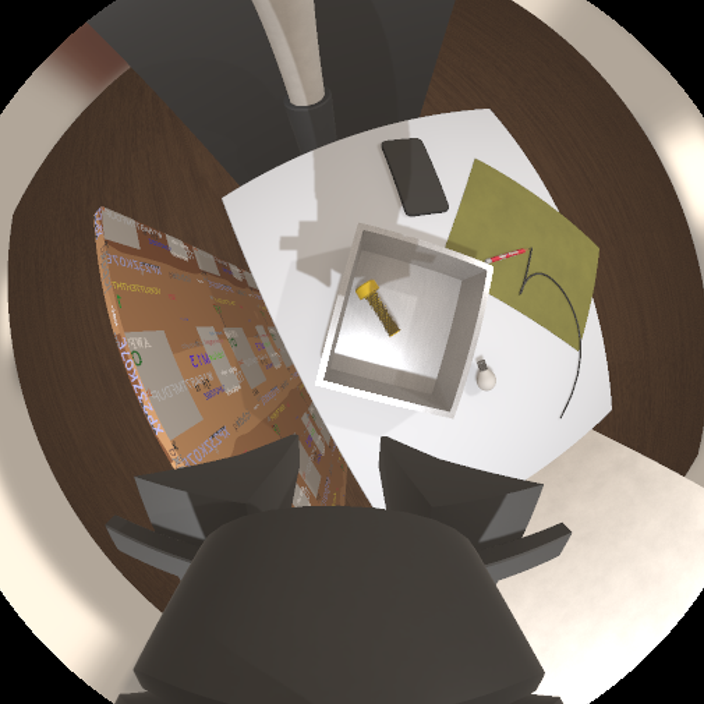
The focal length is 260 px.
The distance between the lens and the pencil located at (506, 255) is 14 in.
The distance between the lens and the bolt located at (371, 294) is 14 in.
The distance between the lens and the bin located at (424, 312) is 14 in.
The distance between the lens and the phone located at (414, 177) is 13 in.
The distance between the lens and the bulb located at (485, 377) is 14 in.
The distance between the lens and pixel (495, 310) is 15 in.
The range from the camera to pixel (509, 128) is 44 in.
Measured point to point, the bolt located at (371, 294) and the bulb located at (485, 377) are 8 in apart.
